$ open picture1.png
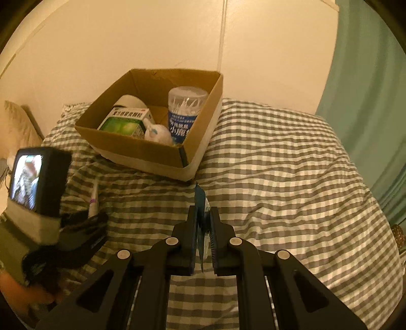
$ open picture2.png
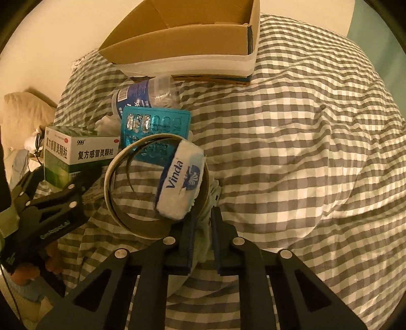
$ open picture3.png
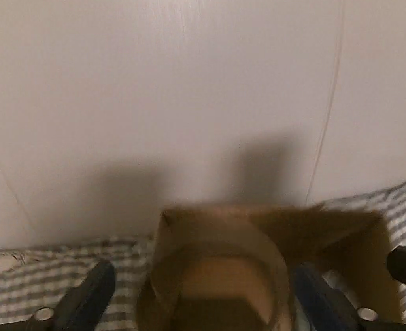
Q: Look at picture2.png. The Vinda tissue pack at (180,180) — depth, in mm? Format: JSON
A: {"answer_mm": 94}
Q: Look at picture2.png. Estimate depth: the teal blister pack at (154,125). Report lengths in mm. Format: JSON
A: {"answer_mm": 174}
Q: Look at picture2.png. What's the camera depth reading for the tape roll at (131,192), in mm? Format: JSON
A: {"answer_mm": 172}
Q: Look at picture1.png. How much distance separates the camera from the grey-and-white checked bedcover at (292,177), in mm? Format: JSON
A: {"answer_mm": 252}
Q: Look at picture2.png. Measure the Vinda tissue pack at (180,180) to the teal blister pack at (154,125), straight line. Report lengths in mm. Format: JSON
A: {"answer_mm": 109}
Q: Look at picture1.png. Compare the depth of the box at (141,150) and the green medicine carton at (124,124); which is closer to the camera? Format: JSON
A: {"answer": "box"}
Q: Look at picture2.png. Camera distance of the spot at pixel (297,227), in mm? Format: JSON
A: {"answer_mm": 117}
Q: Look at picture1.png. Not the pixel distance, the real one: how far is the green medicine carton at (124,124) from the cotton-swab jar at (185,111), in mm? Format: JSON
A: {"answer_mm": 106}
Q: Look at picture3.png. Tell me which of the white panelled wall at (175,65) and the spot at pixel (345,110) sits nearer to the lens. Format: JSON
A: {"answer": "white panelled wall at (175,65)"}
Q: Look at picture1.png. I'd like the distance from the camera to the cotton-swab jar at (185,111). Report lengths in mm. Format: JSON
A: {"answer_mm": 218}
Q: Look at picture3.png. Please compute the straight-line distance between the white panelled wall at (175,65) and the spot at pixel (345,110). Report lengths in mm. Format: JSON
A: {"answer_mm": 235}
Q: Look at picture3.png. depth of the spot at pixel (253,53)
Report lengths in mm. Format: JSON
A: {"answer_mm": 232}
